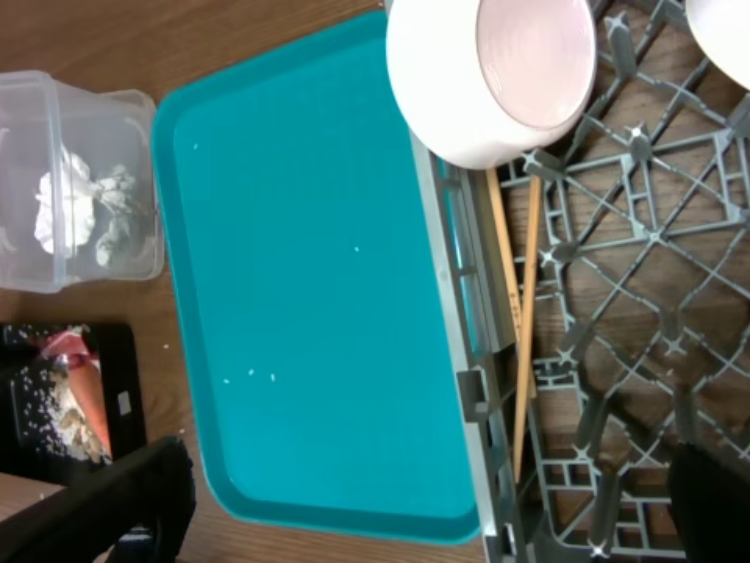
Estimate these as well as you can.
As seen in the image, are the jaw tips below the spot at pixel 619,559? No
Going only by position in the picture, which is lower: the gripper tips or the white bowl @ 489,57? The gripper tips
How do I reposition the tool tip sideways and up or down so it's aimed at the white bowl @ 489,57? Right 2.6 centimetres and up 6.7 centimetres
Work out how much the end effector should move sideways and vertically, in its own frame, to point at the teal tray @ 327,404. Left 9.3 centimetres and down 21.2 centimetres
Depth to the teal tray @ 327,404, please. 44.3 centimetres
